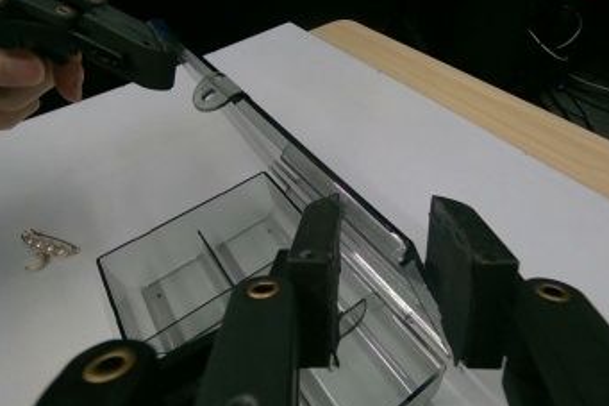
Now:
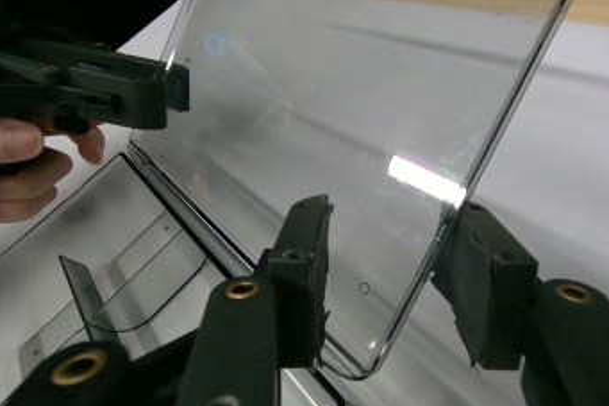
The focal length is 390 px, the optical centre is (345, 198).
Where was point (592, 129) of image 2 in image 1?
[570, 251]
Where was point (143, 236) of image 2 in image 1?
[248, 231]
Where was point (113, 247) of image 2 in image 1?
[226, 233]
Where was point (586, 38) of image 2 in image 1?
[576, 192]
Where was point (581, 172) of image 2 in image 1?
[560, 275]
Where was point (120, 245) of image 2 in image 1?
[231, 233]
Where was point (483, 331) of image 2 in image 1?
on the gripper
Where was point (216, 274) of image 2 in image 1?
hidden
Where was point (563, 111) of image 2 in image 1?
[555, 235]
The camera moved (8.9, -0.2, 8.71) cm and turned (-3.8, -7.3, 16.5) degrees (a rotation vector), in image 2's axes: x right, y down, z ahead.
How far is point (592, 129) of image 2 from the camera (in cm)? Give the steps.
In image 1: (570, 251)
Lens distortion: small
With the camera's turn undone = (570, 251) rotated by (3.8, 7.3, -16.5) degrees = (644, 149)
Disparity in x = 644 - 592 = 52 px
Pixels from centre = 644 - 345 = 299 px
Depth = (focal length · move right - pixels from centre · move ahead) / disparity = (390 · 8.9 - 299 · 8.71) / 52 = (3471 - 2604.29) / 52 = 866.71 / 52 = 16.7 cm
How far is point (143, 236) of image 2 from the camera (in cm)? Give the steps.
In image 1: (248, 231)
Lens distortion: small
With the camera's turn undone = (248, 231) rotated by (3.8, 7.3, -16.5) degrees = (308, 223)
Disparity in x = 308 - 143 = 165 px
Pixels from centre = 308 - 345 = -37 px
Depth = (focal length · move right - pixels from centre · move ahead) / disparity = (390 · 8.9 - (-37) · 8.71) / 165 = (3471 - (-322.27)) / 165 = 3793.27 / 165 = 23.0 cm
